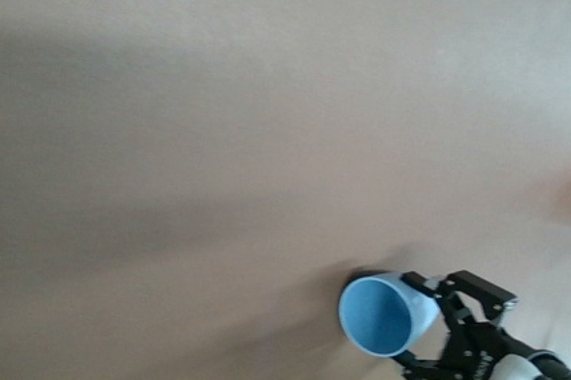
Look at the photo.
Before I do anything, I need to know how wide the cup at 385,314 is. Reply in plain English.

83 millimeters or so.

What depth does the camera see the cup at 385,314 at? Reply in plain English.

Estimated at 527 millimeters.

